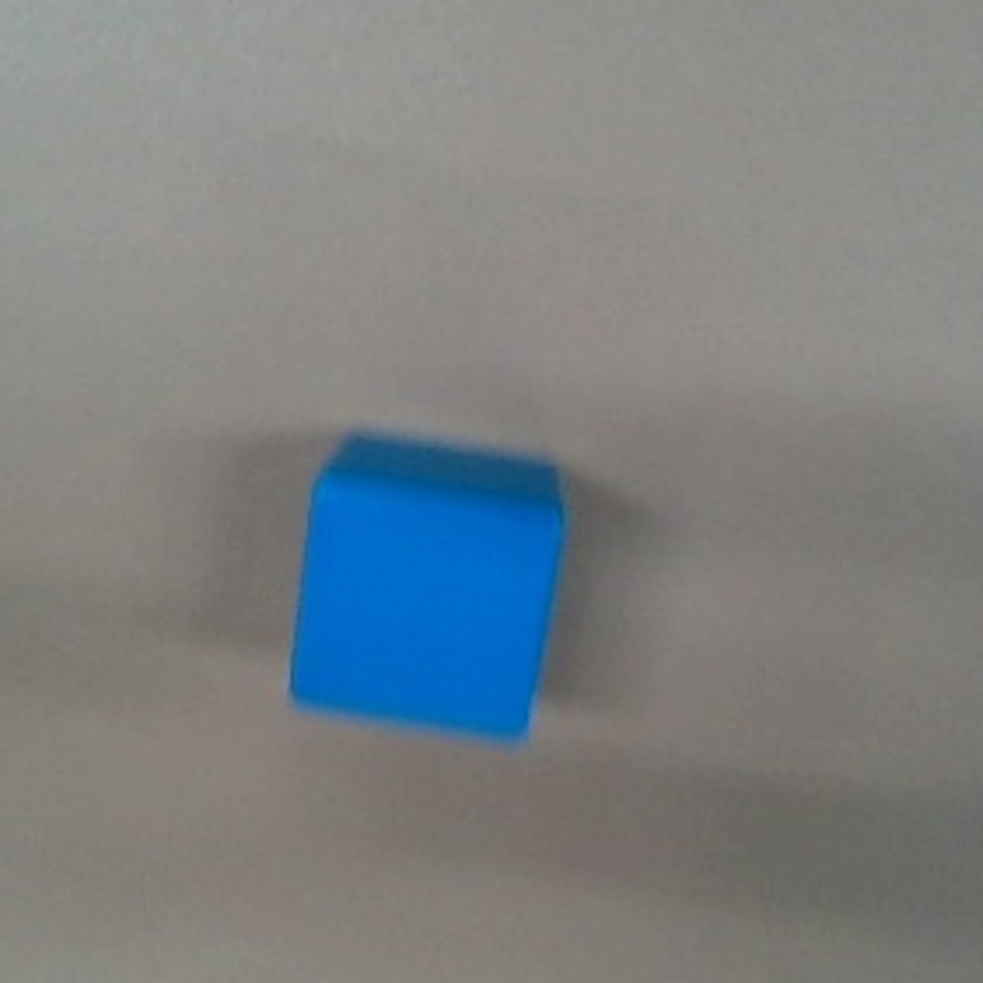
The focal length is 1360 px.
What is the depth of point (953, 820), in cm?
33.2
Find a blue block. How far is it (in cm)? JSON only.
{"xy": [439, 543], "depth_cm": 26.6}
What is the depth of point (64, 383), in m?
0.306
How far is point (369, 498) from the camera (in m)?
0.263
